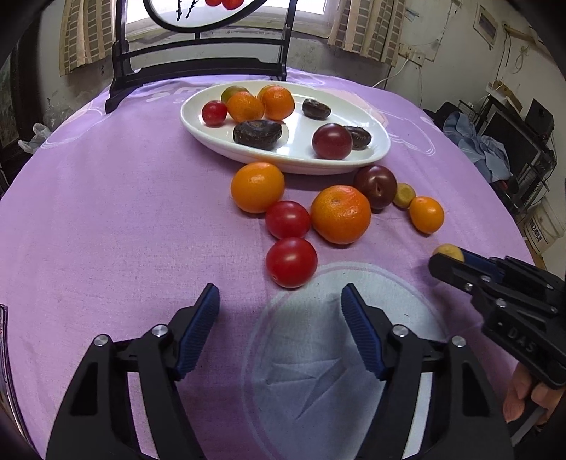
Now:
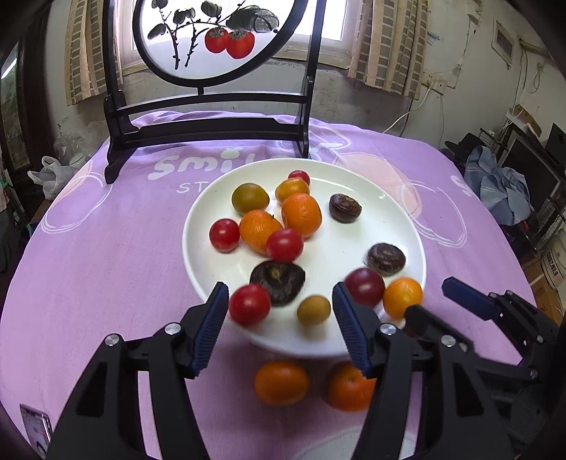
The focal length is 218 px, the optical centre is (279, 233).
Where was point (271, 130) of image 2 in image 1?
[255, 67]
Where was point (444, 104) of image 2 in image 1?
[422, 75]
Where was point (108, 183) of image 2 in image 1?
[108, 112]
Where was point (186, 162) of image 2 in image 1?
[181, 89]
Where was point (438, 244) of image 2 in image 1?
[405, 146]
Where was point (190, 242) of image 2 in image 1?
[186, 114]
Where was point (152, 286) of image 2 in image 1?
[146, 152]
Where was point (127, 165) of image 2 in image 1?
[126, 99]
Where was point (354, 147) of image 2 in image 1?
[328, 86]
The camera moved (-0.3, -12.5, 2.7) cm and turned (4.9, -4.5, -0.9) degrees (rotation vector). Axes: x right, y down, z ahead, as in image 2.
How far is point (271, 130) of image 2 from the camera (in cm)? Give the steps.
In image 1: (255, 67)
Lens distortion: too large to triangulate
Estimated depth ~ 34.0 cm
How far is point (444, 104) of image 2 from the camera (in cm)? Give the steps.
In image 1: (422, 75)
Lens distortion: too large to triangulate
Estimated depth ~ 77.7 cm
